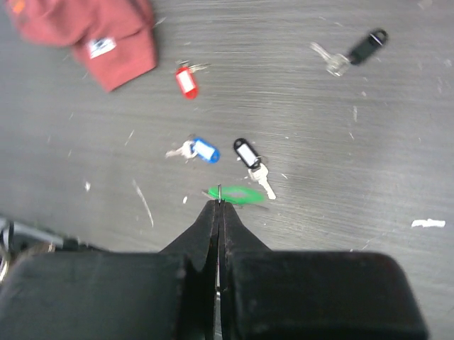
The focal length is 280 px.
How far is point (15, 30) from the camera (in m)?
0.520
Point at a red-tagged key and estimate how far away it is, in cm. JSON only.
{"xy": [185, 79], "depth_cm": 40.3}
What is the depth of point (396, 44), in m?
0.318
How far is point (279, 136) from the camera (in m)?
0.367
